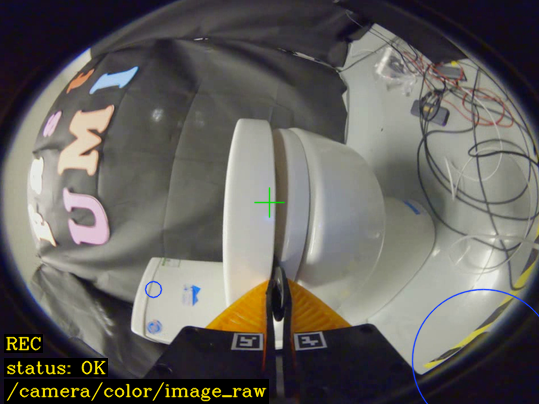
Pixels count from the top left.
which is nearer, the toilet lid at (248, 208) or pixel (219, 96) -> The toilet lid at (248, 208)
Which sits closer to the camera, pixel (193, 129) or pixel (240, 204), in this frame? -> Pixel (240, 204)
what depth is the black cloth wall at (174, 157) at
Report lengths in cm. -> 63.5 cm
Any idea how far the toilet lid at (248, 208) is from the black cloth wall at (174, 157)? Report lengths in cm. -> 64.0 cm
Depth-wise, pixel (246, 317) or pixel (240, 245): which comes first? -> Pixel (246, 317)
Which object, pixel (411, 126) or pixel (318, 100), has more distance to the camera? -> Pixel (318, 100)
